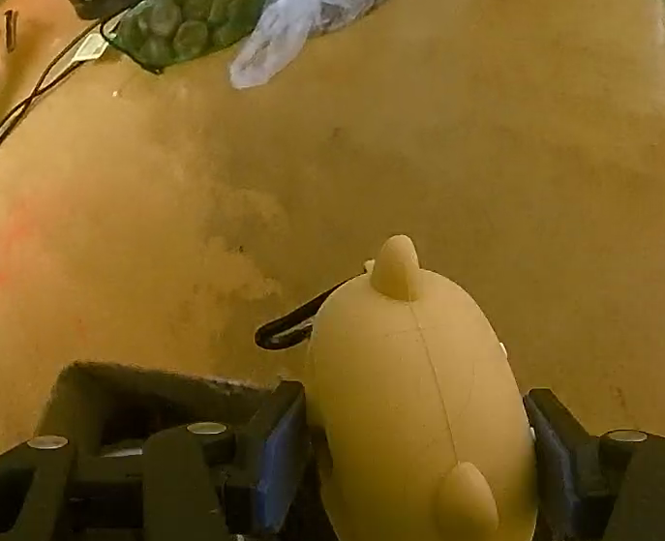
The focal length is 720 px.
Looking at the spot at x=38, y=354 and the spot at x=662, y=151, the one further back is the spot at x=38, y=354.
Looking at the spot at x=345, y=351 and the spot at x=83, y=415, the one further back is the spot at x=83, y=415.
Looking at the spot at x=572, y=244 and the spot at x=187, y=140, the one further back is the spot at x=187, y=140.
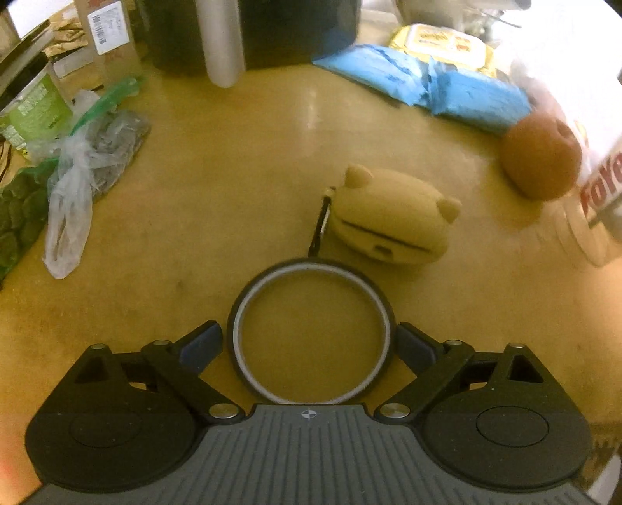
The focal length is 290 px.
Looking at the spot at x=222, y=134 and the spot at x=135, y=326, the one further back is the spot at x=222, y=134.
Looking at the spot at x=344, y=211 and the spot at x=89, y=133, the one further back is the spot at x=89, y=133.
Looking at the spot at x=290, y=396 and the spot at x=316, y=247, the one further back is the spot at x=316, y=247.
